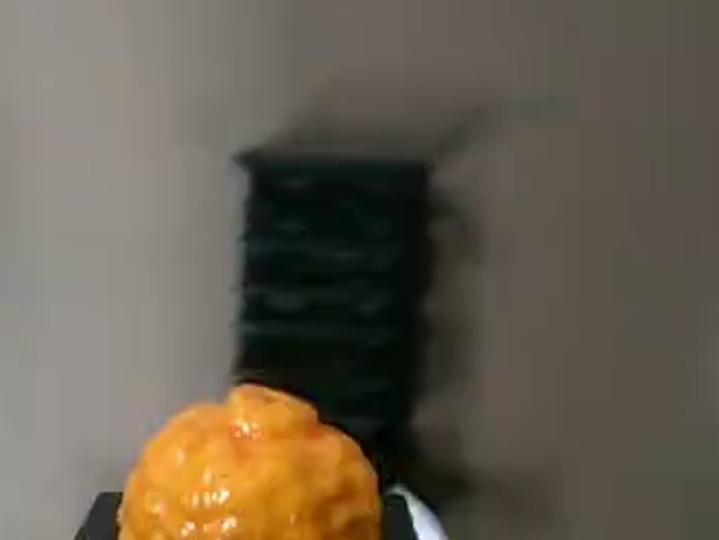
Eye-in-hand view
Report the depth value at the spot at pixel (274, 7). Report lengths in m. 0.570m
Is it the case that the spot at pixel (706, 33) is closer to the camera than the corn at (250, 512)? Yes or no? no
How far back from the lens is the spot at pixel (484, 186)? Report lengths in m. 0.585m
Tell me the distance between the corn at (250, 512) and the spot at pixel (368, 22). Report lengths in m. 0.494m
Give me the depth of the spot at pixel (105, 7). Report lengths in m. 0.572m
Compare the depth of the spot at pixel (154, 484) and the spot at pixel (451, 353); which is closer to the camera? the spot at pixel (154, 484)
